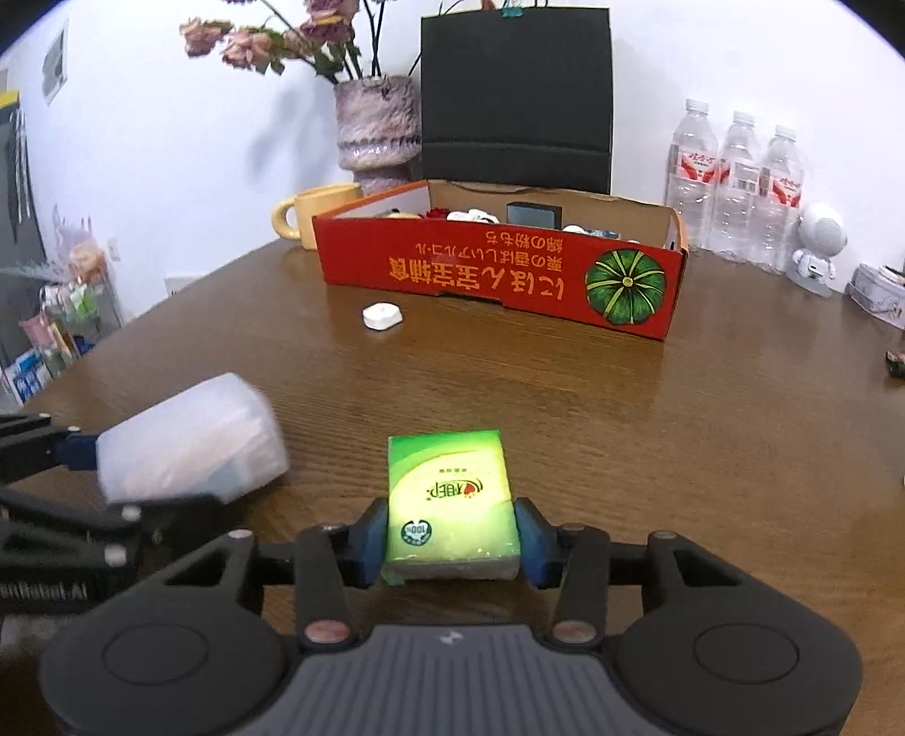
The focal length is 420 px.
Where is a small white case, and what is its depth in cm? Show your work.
Pixel: (383, 315)
Edge pixels: (363, 324), (399, 308)
Size in pixels = sqrt((399 - 363)^2 + (324 - 308)^2) = 39 px
Actual size ≈ 3.0 cm
Distance = focal length * actual size / size in pixels = 420 * 3.0 / 39 = 32.3 cm
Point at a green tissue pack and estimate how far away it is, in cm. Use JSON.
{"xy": [450, 498], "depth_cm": 13.5}
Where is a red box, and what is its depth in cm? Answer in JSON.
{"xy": [498, 272], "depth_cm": 31.1}
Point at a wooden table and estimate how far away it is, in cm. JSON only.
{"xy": [679, 430], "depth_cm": 21.0}
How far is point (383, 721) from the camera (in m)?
0.04
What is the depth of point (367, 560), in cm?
9.7
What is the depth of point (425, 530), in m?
0.13
